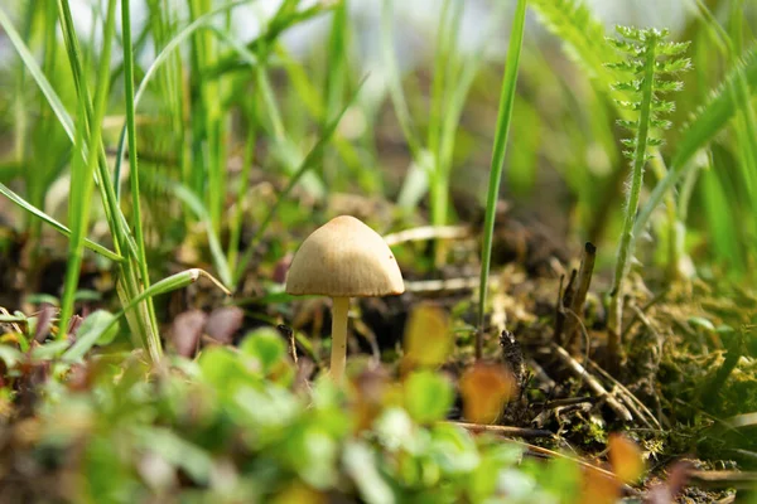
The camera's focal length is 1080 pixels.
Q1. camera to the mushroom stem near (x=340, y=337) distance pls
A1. 200 millimetres

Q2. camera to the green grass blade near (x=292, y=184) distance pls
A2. 234 millimetres

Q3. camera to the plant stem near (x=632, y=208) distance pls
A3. 197 millimetres

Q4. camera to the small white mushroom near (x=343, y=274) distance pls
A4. 184 millimetres

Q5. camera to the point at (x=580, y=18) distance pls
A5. 217 millimetres

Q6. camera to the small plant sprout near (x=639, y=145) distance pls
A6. 194 millimetres

